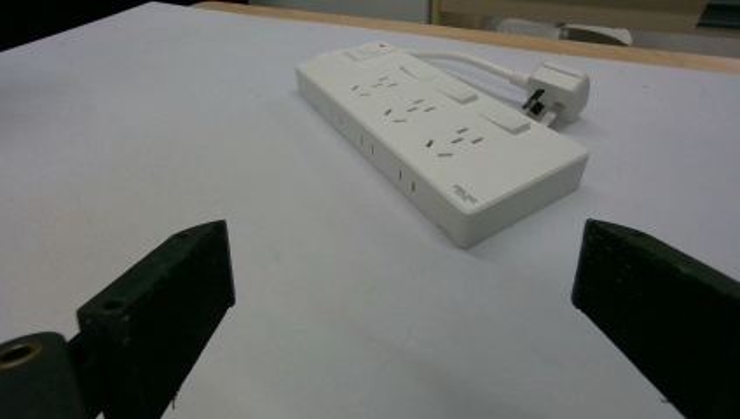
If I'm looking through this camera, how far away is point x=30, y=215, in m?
0.231
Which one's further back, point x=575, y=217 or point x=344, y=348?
point x=575, y=217
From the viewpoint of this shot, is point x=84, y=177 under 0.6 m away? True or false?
true
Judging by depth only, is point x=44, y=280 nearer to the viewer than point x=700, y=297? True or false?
false
